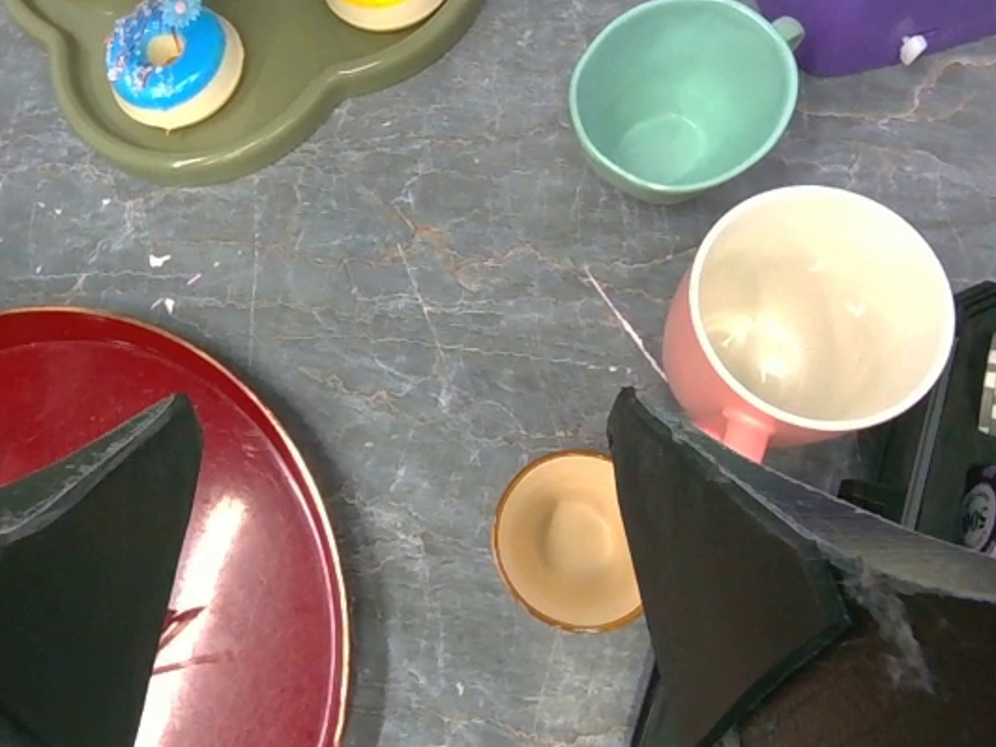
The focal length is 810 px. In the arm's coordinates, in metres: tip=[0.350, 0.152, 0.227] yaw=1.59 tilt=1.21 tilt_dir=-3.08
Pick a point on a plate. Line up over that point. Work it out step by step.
Plate: pixel (21, 380)
Where the gripper would land: (462, 516)
Error right in the picture ≈ -0.212 m
Error up in the picture ≈ 0.065 m
Picture right, in the arm's axes = (cos(yaw), sin(yaw)) = (cos(1.59), sin(1.59)) = (-0.019, 1.000)
Picture up, in the arm's axes = (-sin(yaw), cos(yaw)) = (-1.000, -0.019)
Move = error right × picture right + error up × picture up = -0.212 × (-0.019, 1.000) + 0.065 × (-1.000, -0.019) = (-0.061, -0.213) m
Target = tip + move = (0.350, 0.152) + (-0.061, -0.213) = (0.289, -0.061) m
Length of the move = √((-0.061)² + (-0.213)²) = 0.222 m
Lined up already (within 0.02 m)? 0.222 ≥ 0.02, so no
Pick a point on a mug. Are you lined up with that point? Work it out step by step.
Mug: pixel (809, 328)
Where the gripper would land: (462, 516)
Error right in the picture ≈ 0.144 m
Error up in the picture ≈ 0.070 m
Picture right, in the arm's axes = (cos(yaw), sin(yaw)) = (cos(1.59), sin(1.59)) = (-0.019, 1.000)
Picture up, in the arm's axes = (-sin(yaw), cos(yaw)) = (-1.000, -0.019)
Move = error right × picture right + error up × picture up = 0.144 × (-0.019, 1.000) + 0.070 × (-1.000, -0.019) = (-0.073, 0.143) m
Target = tip + move = (0.350, 0.152) + (-0.073, 0.143) = (0.277, 0.295) m
Length of the move = √((-0.073)² + 0.143²) = 0.161 m
Lined up (within 0.02 m)? 0.161 ≥ 0.02, so no
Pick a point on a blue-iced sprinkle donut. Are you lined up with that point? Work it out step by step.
Blue-iced sprinkle donut: pixel (154, 85)
Where the gripper would land: (462, 516)
Error right in the picture ≈ -0.144 m
Error up in the picture ≈ 0.204 m
Picture right, in the arm's axes = (cos(yaw), sin(yaw)) = (cos(1.59), sin(1.59)) = (-0.019, 1.000)
Picture up, in the arm's axes = (-sin(yaw), cos(yaw)) = (-1.000, -0.019)
Move = error right × picture right + error up × picture up = -0.144 × (-0.019, 1.000) + 0.204 × (-1.000, -0.019) = (-0.201, -0.148) m
Target = tip + move = (0.350, 0.152) + (-0.201, -0.148) = (0.149, 0.004) m
Length of the move = √((-0.201)² + (-0.148)²) = 0.250 m
Lined up (within 0.02 m)? 0.250 ≥ 0.02, so no
